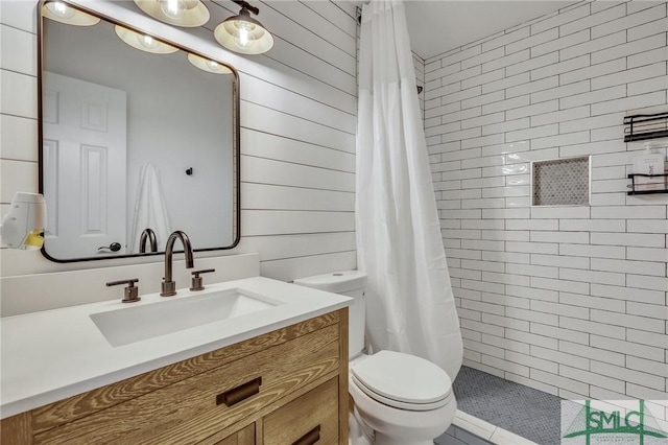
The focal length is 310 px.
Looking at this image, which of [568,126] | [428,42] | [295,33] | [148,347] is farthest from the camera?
[428,42]

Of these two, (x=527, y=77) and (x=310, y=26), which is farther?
(x=527, y=77)

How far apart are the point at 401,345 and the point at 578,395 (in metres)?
1.24

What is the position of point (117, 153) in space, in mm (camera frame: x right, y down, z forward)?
(-775, -248, 1110)

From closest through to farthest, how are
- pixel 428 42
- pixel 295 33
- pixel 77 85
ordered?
pixel 77 85 → pixel 295 33 → pixel 428 42

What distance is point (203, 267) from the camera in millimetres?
1283

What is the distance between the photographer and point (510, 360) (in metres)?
2.26

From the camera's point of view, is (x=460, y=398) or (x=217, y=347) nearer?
(x=217, y=347)

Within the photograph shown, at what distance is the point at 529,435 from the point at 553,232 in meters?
1.23

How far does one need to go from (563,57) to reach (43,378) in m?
2.87

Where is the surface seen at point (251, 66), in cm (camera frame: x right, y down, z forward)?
(-40, -75, 150)

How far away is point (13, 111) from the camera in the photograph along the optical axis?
920mm

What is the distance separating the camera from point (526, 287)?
7.24ft

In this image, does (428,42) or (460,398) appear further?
(428,42)

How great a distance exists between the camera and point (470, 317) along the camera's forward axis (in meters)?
2.48

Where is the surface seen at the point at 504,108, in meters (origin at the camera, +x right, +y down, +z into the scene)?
(1.26, -0.85, 2.29)

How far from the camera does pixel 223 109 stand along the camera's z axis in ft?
4.62

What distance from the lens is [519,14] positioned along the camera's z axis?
2.12 metres

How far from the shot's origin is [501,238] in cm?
232

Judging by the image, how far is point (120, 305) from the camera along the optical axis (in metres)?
0.99

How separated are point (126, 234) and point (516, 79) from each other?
2.58 meters

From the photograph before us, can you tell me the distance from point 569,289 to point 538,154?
932 mm

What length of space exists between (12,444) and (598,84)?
286cm
